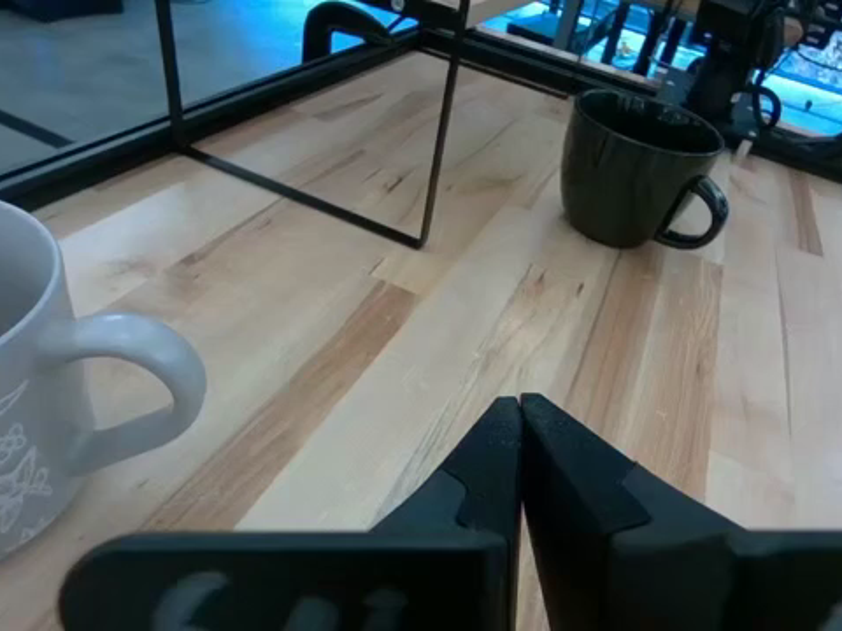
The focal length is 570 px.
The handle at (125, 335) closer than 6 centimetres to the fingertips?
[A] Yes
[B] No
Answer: [B] No
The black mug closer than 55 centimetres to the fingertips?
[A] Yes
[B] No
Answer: [A] Yes
